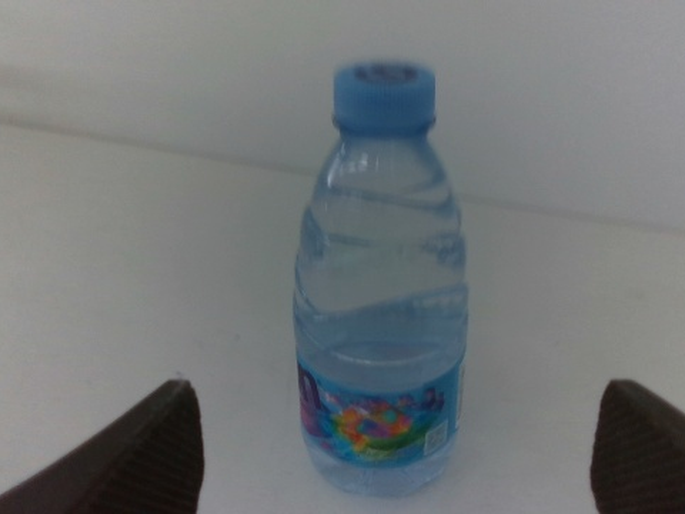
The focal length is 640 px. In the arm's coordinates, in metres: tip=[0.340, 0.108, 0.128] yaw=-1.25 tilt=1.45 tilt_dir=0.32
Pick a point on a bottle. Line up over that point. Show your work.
Bottle: at (381, 286)
Where the gripper would land: below the image
Error right in the image ~ 0.000 m
Error up in the image ~ 0.089 m
Image right, in the arm's axes = (cos(yaw), sin(yaw)) = (cos(-1.25), sin(-1.25)) = (0.315, -0.949)
Image up, in the arm's axes = (-sin(yaw), cos(yaw)) = (0.949, 0.315)
Move = error right * image right + error up * image up = 0.000 * (0.315, -0.949) + 0.089 * (0.949, 0.315) = (0.084, 0.028) m
New position = tip + move = (0.340, 0.108) + (0.084, 0.028) = (0.424, 0.136) m
Length of the move = sqrt(0.084**2 + 0.028**2) = 0.089 m
Lined up before moving (within 0.02 m)? 0.089 >= 0.02, so no
